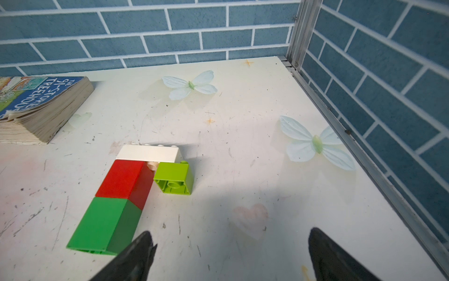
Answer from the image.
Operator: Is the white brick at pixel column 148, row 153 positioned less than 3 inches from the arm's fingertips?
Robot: no
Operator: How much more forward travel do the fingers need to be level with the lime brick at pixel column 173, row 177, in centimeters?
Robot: around 6.5 centimeters
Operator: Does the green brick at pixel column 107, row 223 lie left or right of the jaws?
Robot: left
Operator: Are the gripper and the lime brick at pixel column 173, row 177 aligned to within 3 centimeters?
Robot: no
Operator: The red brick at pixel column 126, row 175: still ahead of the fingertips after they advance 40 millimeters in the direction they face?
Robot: yes
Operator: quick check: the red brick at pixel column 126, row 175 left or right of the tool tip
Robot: left
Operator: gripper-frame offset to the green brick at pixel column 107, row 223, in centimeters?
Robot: left: 10.2 centimeters, down: 2.7 centimeters, forward: 2.8 centimeters
